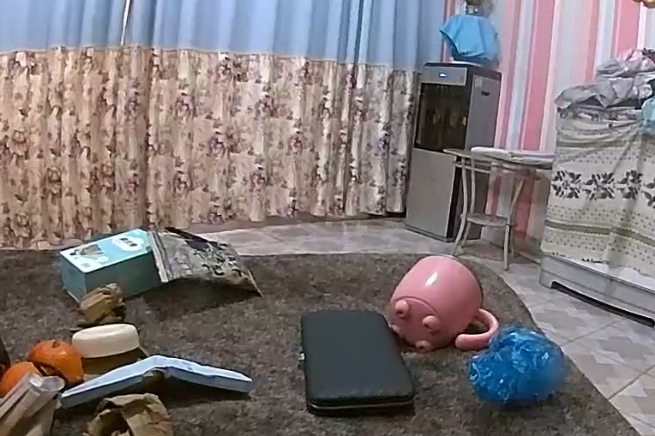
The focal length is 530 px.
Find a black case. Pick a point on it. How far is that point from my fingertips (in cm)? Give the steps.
Where the fingertips would meet: at (391, 435), depth ≈ 12.9 cm
Black case: at (354, 368), depth ≈ 40.8 cm
Forward = object depth - fingertip depth = 40.8 - 12.9 = 27.9 cm
Right of the fingertips ≈ -2.6 cm
Down from the fingertips ≈ 2.5 cm
Straight-line distance = √(forward² + right² + down²) = √(27.9² + (-2.6)² + 2.5²) = 28.1 cm
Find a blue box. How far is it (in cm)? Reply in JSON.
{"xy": [121, 256], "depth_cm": 50.4}
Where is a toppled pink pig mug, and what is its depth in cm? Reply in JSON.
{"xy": [435, 302], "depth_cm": 47.0}
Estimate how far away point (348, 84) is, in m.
2.855
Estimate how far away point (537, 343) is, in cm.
39.2
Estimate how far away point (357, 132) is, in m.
2.995
